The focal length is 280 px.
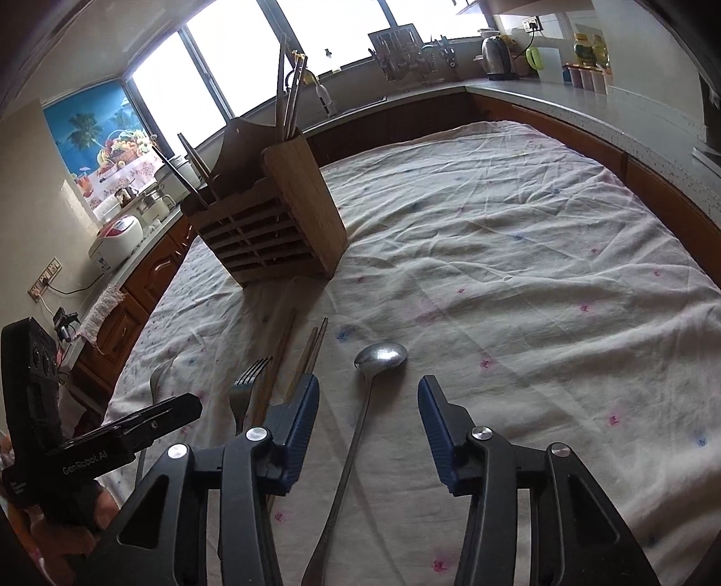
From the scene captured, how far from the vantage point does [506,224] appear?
0.230 metres

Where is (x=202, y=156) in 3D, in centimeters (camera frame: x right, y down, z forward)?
(-126.3, -117.9, 162.3)

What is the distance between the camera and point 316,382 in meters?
0.116

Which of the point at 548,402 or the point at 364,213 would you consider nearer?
the point at 548,402

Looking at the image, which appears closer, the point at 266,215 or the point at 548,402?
the point at 548,402

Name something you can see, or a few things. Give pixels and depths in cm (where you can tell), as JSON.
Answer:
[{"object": "rice cooker", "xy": [117, 239]}, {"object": "fork", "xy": [245, 388], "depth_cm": 19.9}, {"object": "kettle", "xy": [496, 56]}, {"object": "spoon", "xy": [379, 356], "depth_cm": 18.4}]

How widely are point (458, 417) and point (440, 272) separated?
0.152 metres

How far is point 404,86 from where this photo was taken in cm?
114.5

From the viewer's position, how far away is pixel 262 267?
0.957ft

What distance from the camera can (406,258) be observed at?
250mm

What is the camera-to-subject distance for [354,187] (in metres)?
0.416

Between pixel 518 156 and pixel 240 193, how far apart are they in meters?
0.371

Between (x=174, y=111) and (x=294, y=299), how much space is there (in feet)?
8.020

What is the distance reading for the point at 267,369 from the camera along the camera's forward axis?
0.217 meters

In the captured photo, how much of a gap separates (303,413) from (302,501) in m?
0.089

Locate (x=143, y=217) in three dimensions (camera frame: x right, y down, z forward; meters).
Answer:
(-1.277, -0.528, 1.137)

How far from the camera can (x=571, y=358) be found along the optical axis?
0.131 m

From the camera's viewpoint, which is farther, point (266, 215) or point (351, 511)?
point (266, 215)
